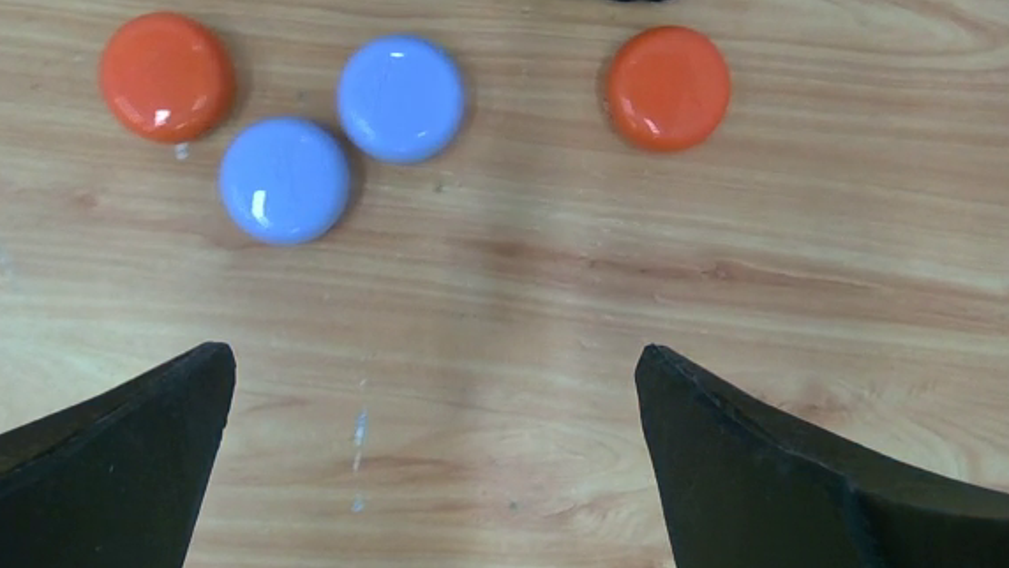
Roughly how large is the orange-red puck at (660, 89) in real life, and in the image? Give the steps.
True size ≈ 4.8 cm
Opposite edges: (605, 89), (729, 89)
Apparent size = 729 − 605 = 124 px
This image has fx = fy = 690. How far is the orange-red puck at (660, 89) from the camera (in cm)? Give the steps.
Depth = focal length × true size / apparent size = 690 × 4.8 / 124 = 26.7 cm
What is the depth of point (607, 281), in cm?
28.5
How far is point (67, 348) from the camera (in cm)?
27.6
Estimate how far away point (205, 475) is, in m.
0.141
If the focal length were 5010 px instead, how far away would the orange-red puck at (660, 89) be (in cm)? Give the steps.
Depth = focal length × true size / apparent size = 5010 × 4.8 / 124 = 193.9 cm
